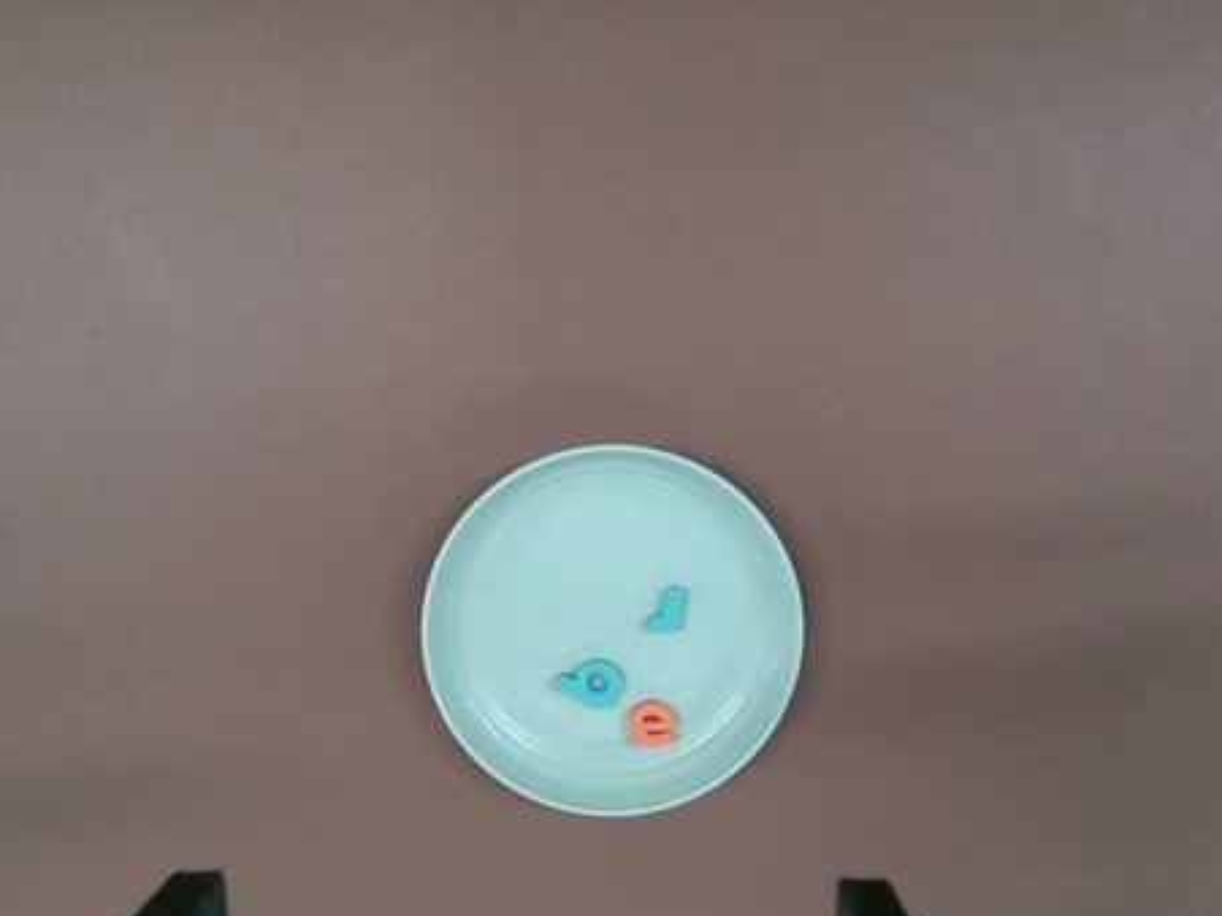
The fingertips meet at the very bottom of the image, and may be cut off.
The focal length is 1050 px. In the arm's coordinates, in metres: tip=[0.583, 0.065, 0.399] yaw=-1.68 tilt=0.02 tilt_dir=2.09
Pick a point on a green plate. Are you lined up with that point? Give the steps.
Green plate: pixel (613, 584)
Going straight down, the gripper lands at: (596, 538)
Gap right in the picture ≈ 0.009 m
Gap up in the picture ≈ -0.024 m
Picture right, in the arm's axes = (cos(yaw), sin(yaw)) = (cos(-1.68), sin(-1.68)) = (-0.109, -0.994)
Picture up, in the arm's axes = (-sin(yaw), cos(yaw)) = (0.994, -0.109)
Move = gap right · picture right + gap up · picture up = 0.009 · (-0.109, -0.994) + (-0.024) · (0.994, -0.109) = (-0.025, -0.006) m
New position = tip + move = (0.583, 0.065) + (-0.025, -0.006) = (0.558, 0.059) m
Length of the move = √((-0.025)² + (-0.006)²) = 0.026 m
Lined up (within 0.02 m)? 0.026 ≥ 0.02, so no
